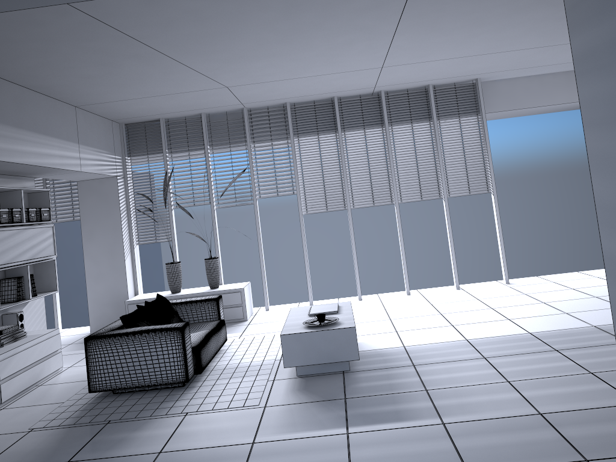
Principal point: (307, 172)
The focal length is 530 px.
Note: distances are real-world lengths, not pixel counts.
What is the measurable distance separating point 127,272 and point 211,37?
14.4 ft

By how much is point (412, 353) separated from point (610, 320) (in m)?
2.03

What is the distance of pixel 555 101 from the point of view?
8.15m

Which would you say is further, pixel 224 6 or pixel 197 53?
pixel 197 53

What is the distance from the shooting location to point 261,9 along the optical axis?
4.24 meters

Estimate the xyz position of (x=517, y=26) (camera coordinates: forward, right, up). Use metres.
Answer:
(5.51, 2.17, 1.52)

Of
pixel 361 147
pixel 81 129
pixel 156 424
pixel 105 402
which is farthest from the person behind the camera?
pixel 361 147

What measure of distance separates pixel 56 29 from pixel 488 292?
6071 mm

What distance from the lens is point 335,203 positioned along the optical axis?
7992 millimetres

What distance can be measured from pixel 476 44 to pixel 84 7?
13.7 feet

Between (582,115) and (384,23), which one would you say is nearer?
(582,115)

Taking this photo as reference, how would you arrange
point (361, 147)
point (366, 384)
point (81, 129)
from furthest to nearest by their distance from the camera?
point (361, 147) → point (81, 129) → point (366, 384)

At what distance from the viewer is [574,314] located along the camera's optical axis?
5554 mm

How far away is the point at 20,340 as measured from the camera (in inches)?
210

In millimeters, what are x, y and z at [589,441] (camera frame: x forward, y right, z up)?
(2892, 1534, -1468)

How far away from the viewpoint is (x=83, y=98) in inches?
251

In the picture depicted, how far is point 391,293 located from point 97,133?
4848mm

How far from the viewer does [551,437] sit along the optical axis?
9.78 feet

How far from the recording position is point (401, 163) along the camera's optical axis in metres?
8.00

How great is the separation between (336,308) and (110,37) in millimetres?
3254

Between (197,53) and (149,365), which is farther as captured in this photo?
(197,53)

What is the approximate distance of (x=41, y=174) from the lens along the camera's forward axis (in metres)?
6.50

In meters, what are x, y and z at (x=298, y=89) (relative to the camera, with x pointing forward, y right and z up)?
(7.24, -0.14, 1.13)
